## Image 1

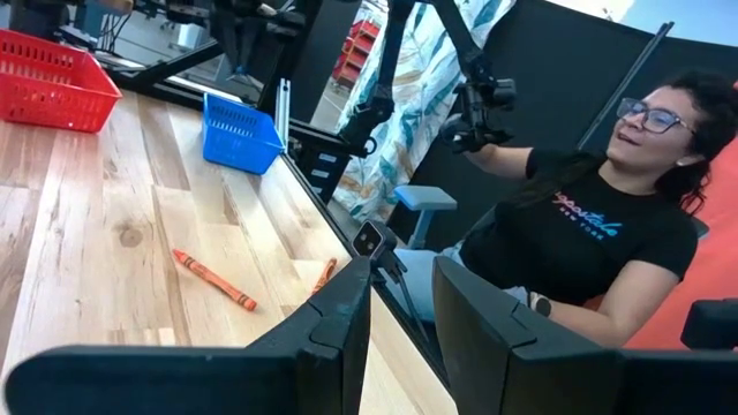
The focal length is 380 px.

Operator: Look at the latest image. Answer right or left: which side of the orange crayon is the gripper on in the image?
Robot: Right
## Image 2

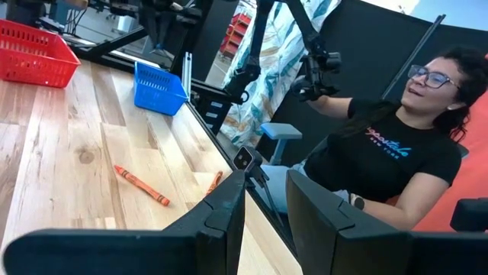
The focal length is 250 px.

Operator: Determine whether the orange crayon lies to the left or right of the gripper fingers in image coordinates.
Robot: Left
